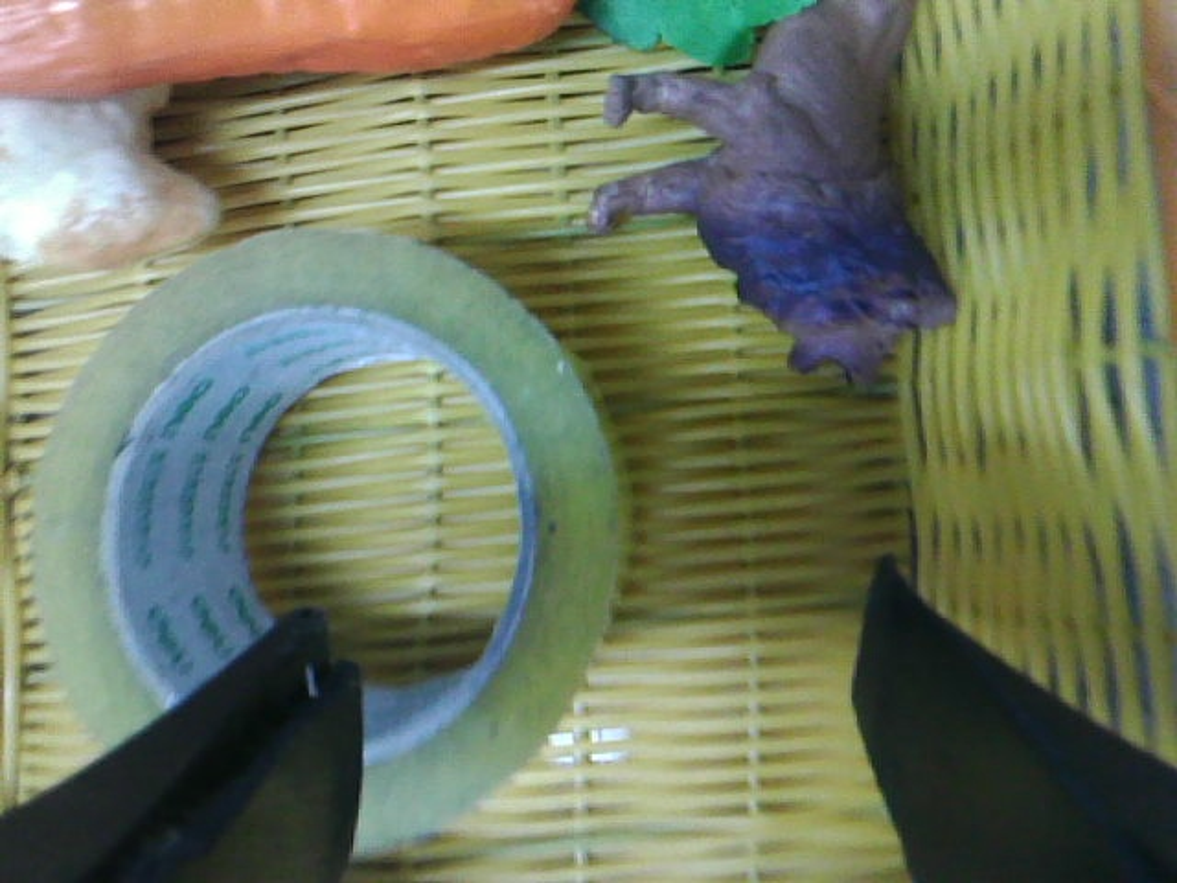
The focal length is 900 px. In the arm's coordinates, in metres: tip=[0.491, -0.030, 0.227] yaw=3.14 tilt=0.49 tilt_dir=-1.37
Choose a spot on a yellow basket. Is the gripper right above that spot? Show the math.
Yellow basket: pixel (705, 758)
Spot straight below the gripper: (648, 607)
Gap right in the image ≈ 0.012 m
Gap up in the image ≈ -0.033 m
Image right, in the arm's axes = (cos(yaw), sin(yaw)) = (cos(3.14), sin(3.14)) = (-1.000, 0.002)
Image up, in the arm's axes = (-sin(yaw), cos(yaw)) = (-0.002, -1.000)
Move = gap right × image right + gap up × image up = 0.012 × (-1.000, 0.002) + (-0.033) × (-0.002, -1.000) = (-0.012, 0.033) m
Target = tip + move = (0.491, -0.030) + (-0.012, 0.033) = (0.479, 0.003) m
Length of the move = √((-0.012)² + 0.033²) = 0.035 m
Lined up (within 0.02 m)? 0.035 ≥ 0.02, so no
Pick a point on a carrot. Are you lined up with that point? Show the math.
Carrot: pixel (63, 46)
Spot straight below the gripper: (648, 607)
Gap right in the image ≈ -0.097 m
Gap up in the image ≈ 0.107 m
Image right, in the arm's axes = (cos(yaw), sin(yaw)) = (cos(3.14), sin(3.14)) = (-1.000, 0.002)
Image up, in the arm's axes = (-sin(yaw), cos(yaw)) = (-0.002, -1.000)
Move = gap right × image right + gap up × image up = -0.097 × (-1.000, 0.002) + 0.107 × (-0.002, -1.000) = (0.097, -0.107) m
Target = tip + move = (0.491, -0.030) + (0.097, -0.107) = (0.588, -0.137) m
Length of the move = √(0.097² + (-0.107)²) = 0.144 m
Lined up (within 0.02 m)? 0.144 ≥ 0.02, so no
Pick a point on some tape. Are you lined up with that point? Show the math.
Tape: pixel (144, 589)
Spot straight below the gripper: (648, 607)
Gap right in the image ≈ -0.093 m
Gap up in the image ≈ 0.009 m
Image right, in the arm's axes = (cos(yaw), sin(yaw)) = (cos(3.14), sin(3.14)) = (-1.000, 0.002)
Image up, in the arm's axes = (-sin(yaw), cos(yaw)) = (-0.002, -1.000)
Move = gap right × image right + gap up × image up = -0.093 × (-1.000, 0.002) + 0.009 × (-0.002, -1.000) = (0.093, -0.009) m
Target = tip + move = (0.491, -0.030) + (0.093, -0.009) = (0.584, -0.039) m
Length of the move = √(0.093² + (-0.009)²) = 0.093 m
Lined up (within 0.02 m)? 0.093 ≥ 0.02, so no
